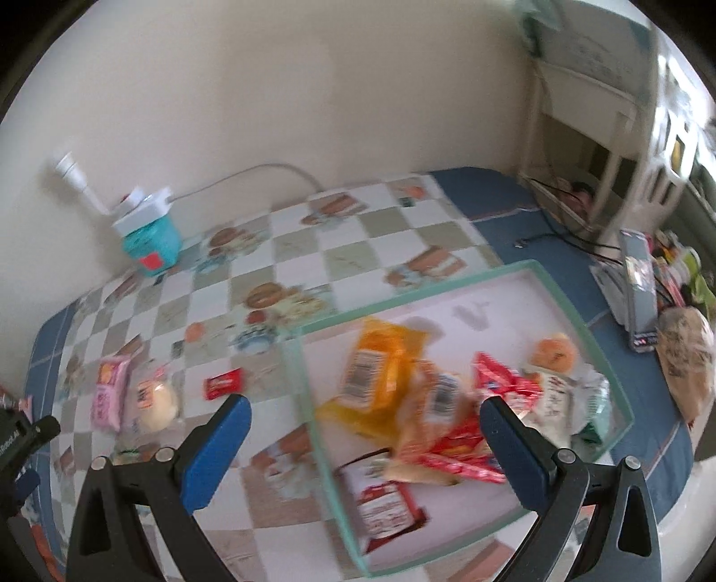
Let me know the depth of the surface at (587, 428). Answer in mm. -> Looks like 187 mm.
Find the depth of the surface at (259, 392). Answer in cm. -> Depth: 25.4 cm.
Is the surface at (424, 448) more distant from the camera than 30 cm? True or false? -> false
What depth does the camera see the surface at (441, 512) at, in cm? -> The camera is 17.7 cm from the surface at (441, 512).
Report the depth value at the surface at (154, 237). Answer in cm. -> Depth: 32.5 cm.
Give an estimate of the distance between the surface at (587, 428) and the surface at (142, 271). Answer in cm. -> That's roughly 69.7 cm.
